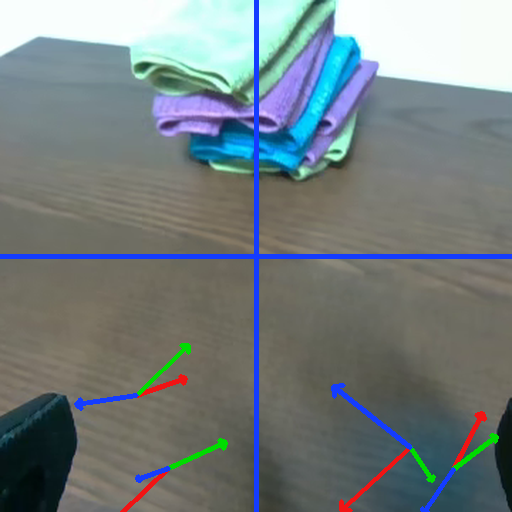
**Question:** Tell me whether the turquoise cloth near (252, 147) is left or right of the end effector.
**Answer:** left

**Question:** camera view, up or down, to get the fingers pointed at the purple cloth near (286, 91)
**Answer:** up

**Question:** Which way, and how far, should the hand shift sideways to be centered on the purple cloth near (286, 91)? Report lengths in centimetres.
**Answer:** 0.4 right

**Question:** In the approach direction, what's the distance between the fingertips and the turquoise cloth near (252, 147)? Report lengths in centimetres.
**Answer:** 30.4

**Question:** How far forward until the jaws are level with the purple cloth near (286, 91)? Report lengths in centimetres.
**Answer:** 28.4

